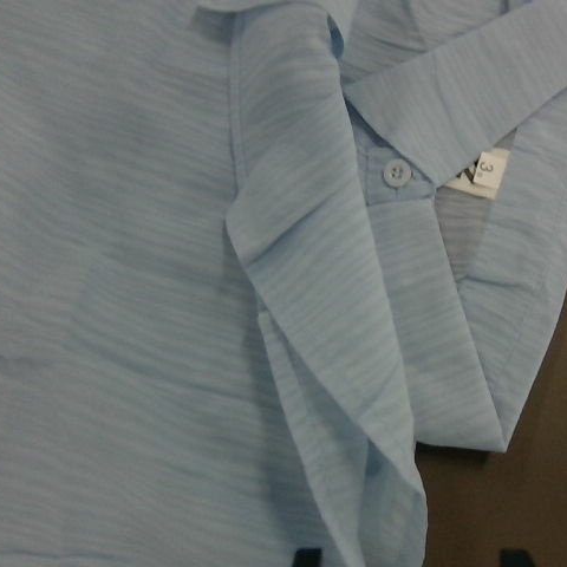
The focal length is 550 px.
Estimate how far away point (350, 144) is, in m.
0.218
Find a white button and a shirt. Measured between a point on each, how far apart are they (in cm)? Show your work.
White button: pixel (398, 171), depth ≈ 23.8 cm
Shirt: pixel (246, 295), depth ≈ 22.4 cm
Offset across the image ≈ 8.3 cm
Depth offset = 23.8 − 22.4 = 1.4 cm
Distance = √(offset across the image² + depth offset²) = √(8.3² + 1.4²) = 8.4 cm
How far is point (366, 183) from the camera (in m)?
0.237
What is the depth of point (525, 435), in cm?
22.2
